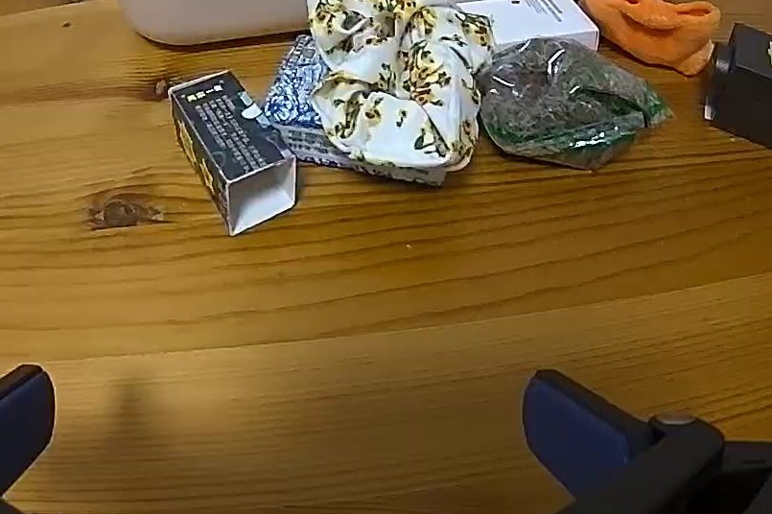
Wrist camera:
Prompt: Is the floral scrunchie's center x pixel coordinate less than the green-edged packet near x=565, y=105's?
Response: yes

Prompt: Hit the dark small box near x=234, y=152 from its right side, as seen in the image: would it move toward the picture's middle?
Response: no

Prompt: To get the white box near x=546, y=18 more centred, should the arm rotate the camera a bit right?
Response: yes

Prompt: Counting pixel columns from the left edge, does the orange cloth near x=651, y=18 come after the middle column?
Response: yes

